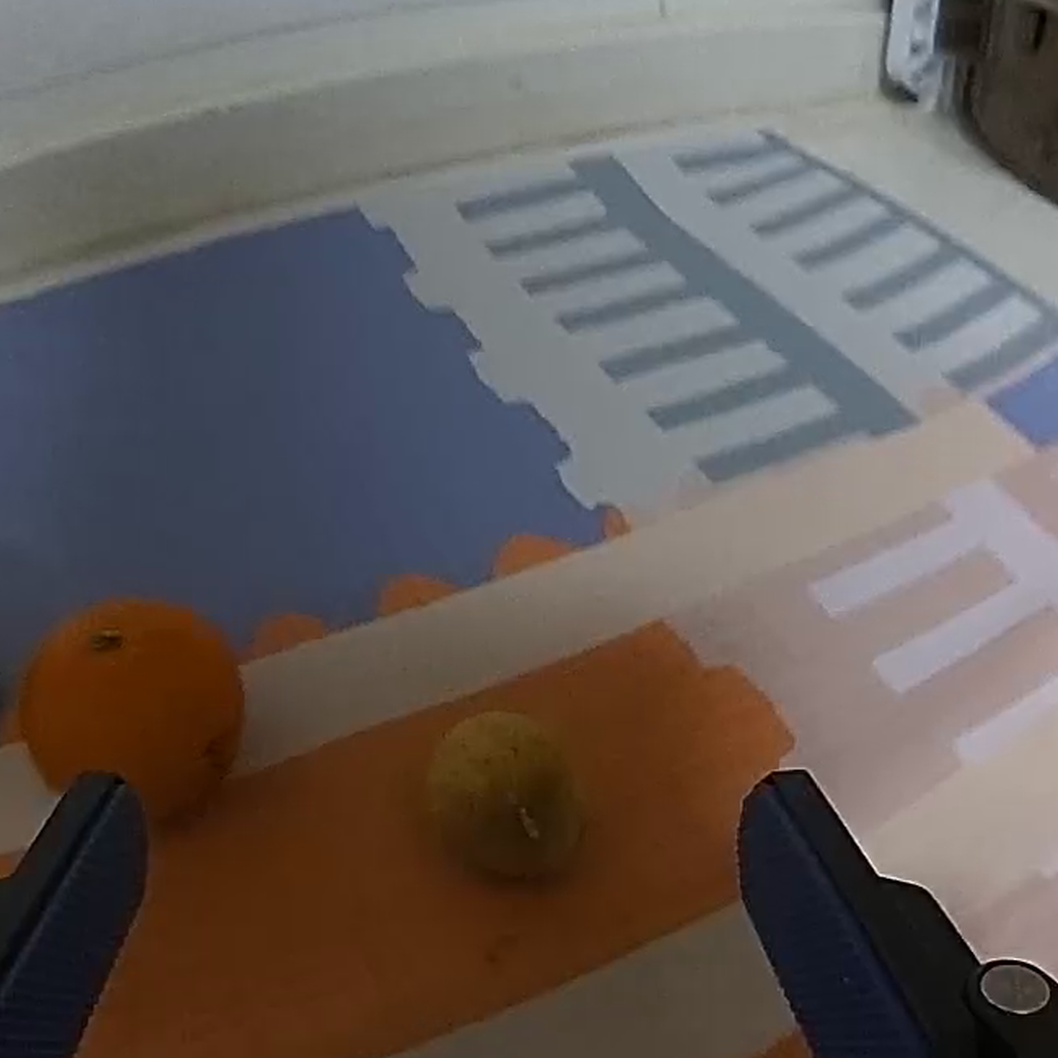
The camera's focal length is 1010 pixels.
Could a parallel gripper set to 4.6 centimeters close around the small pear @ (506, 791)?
yes
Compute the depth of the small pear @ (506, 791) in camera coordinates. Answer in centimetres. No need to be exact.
15 centimeters
